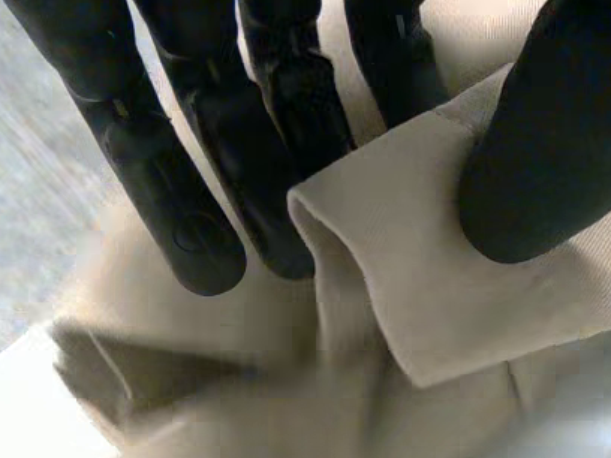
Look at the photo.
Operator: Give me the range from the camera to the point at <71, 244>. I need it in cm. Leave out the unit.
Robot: 58.9
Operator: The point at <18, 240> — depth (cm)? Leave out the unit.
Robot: 56.4
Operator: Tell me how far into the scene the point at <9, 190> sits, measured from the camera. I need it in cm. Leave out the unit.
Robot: 56.1
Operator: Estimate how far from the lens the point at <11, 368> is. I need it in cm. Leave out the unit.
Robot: 48.9
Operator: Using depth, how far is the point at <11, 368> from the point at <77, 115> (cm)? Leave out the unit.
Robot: 24.5
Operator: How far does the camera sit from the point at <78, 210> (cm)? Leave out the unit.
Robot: 59.3
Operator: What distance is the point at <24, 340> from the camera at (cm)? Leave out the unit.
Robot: 54.0
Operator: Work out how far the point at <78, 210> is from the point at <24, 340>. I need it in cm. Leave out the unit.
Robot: 13.2
